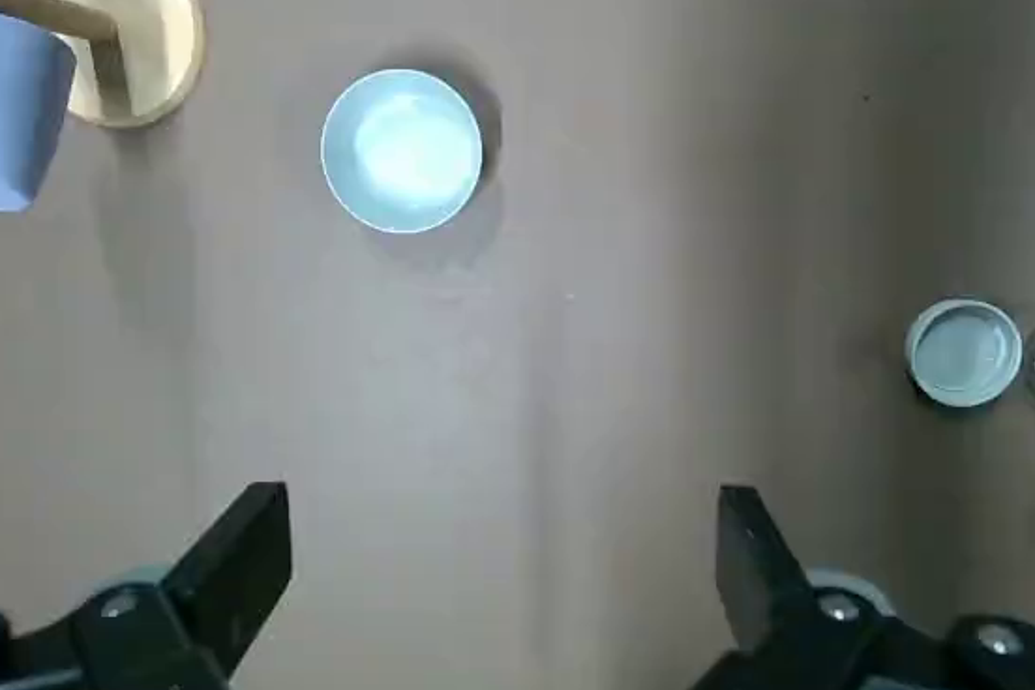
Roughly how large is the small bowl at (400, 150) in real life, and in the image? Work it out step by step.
Real span ≈ 12.3 cm
Edge pixels: (401, 70), (401, 233)
Span in the image = 233 − 70 = 163 px
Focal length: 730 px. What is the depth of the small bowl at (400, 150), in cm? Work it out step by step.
Depth = focal length × real span ÷ span in the image = 730 × 12.3 ÷ 163 = 55.1 cm
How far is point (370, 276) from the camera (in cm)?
59.3
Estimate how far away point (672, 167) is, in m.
0.568
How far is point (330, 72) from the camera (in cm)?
57.1
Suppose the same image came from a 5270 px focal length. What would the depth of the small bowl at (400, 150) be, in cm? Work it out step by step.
Depth = focal length × real span ÷ span in the image = 5270 × 12.3 ÷ 163 = 397.7 cm
